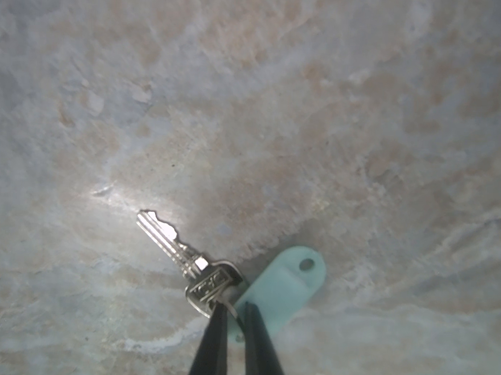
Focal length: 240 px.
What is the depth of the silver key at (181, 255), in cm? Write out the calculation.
Actual size ≈ 4.5 cm
Edges: (137, 214), (222, 293)
Apparent size = √((222 − 137)² + (293 − 214)²) = 116 px
Depth = focal length × actual size ÷ apparent size = 240 × 4.5 ÷ 116 = 9.3 cm
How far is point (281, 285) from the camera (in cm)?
9.6
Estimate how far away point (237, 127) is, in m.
0.083
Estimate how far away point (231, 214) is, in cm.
9.2
